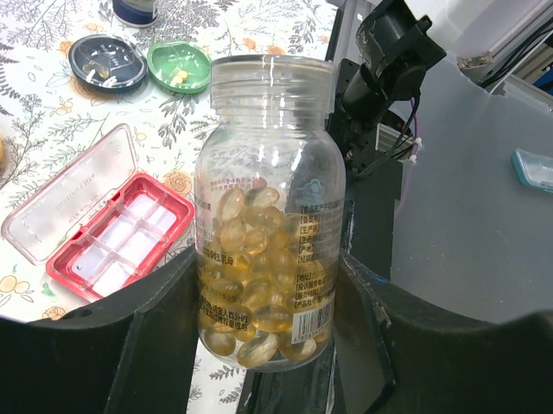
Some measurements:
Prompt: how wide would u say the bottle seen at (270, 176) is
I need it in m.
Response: 0.046 m

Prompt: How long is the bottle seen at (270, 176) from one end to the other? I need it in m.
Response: 0.094 m

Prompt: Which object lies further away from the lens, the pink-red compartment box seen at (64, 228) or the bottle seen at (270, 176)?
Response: The pink-red compartment box

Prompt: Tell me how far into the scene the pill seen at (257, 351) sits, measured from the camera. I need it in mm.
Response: 104 mm

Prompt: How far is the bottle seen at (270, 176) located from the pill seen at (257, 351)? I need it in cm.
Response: 5.4 cm

